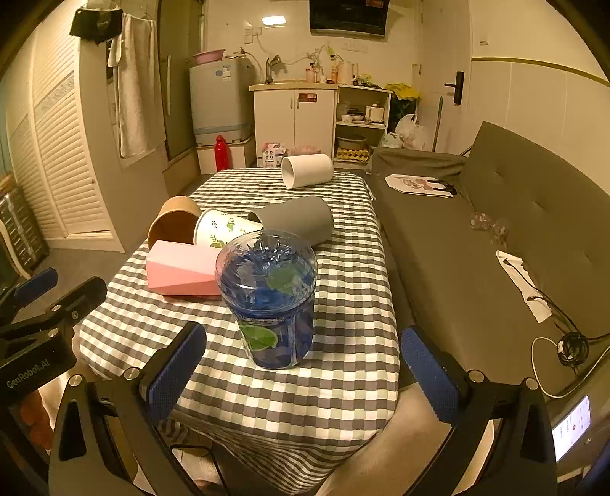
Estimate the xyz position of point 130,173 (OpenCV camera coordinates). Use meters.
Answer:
(-1.065, -0.507, 1.079)

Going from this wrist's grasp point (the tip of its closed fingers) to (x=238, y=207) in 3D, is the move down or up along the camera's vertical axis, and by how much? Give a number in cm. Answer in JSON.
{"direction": "up", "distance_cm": 13.1}

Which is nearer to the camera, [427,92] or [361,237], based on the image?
[361,237]

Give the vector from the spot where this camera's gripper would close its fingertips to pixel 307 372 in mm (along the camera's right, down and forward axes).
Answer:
(1, 69, 67)

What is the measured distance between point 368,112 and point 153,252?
2.218m

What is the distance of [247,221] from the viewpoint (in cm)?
28.2

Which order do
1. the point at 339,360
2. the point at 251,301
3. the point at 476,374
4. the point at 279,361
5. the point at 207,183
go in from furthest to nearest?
the point at 207,183 > the point at 339,360 > the point at 279,361 > the point at 251,301 > the point at 476,374

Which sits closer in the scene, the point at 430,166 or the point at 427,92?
the point at 430,166

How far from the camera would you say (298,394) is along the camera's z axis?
0.179 m

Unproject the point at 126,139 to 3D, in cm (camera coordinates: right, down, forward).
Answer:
(-104.1, -68.1, 93.9)

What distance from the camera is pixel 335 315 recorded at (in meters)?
0.246

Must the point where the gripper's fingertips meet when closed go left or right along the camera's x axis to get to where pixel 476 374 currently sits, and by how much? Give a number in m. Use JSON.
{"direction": "right", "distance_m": 0.060}

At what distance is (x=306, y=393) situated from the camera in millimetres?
179

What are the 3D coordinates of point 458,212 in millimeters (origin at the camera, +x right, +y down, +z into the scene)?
(681, -194, 871)

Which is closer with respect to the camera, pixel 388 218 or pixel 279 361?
pixel 279 361

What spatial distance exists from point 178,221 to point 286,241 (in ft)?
0.637

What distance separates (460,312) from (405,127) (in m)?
1.909

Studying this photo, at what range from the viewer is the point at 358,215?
416mm

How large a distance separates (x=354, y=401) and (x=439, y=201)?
3.378 ft

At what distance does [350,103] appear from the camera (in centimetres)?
185.0

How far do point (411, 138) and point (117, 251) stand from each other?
2.428 metres

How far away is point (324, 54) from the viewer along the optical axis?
1667 millimetres

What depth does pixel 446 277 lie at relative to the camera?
0.585 m

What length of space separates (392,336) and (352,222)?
219 mm

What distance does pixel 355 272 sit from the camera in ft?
0.966

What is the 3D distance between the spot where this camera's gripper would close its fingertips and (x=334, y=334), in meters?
0.111

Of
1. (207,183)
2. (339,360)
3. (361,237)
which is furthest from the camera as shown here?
(207,183)
